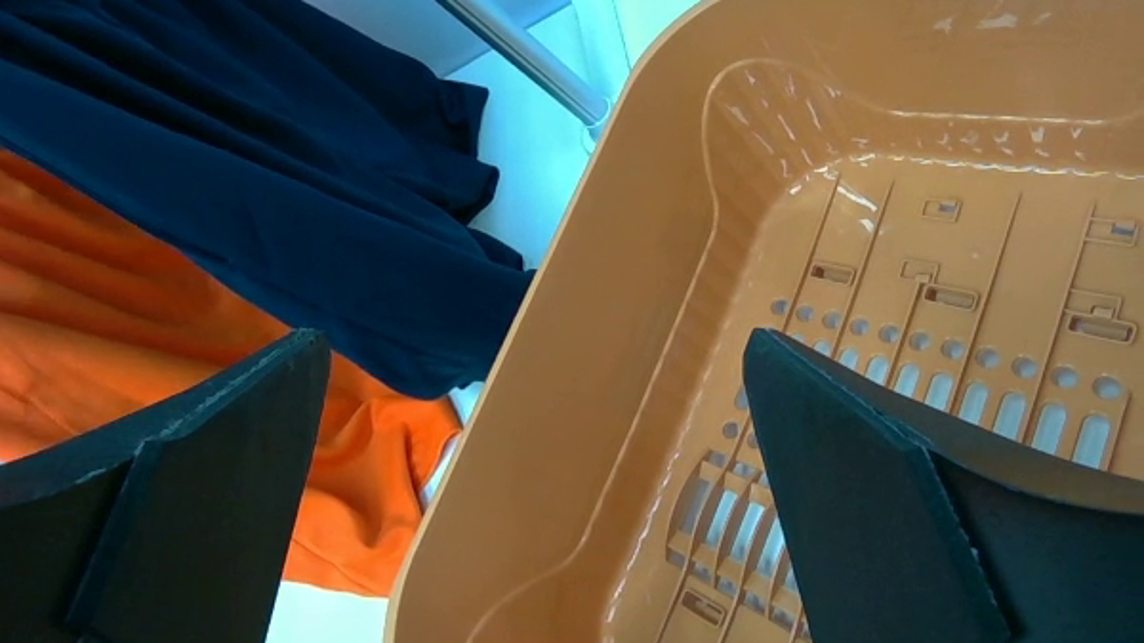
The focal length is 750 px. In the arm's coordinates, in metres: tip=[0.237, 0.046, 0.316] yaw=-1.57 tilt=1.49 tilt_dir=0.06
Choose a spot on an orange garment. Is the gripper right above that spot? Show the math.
Orange garment: at (65, 321)
Where the gripper would land: (919, 566)
Error right in the picture ≈ -0.406 m
Error up in the picture ≈ 0.158 m
Picture right, in the arm's axes = (cos(yaw), sin(yaw)) = (cos(-1.57), sin(-1.57)) = (0.001, -1.000)
Picture up, in the arm's axes = (-sin(yaw), cos(yaw)) = (1.000, 0.001)
Move = error right × picture right + error up × picture up = -0.406 × (0.001, -1.000) + 0.158 × (1.000, 0.001) = (0.158, 0.406) m
Target = tip + move = (0.237, 0.046) + (0.158, 0.406) = (0.395, 0.452) m
Length of the move = √(0.158² + 0.406²) = 0.436 m
Lined up (within 0.02 m)? 0.436 ≥ 0.02, so no
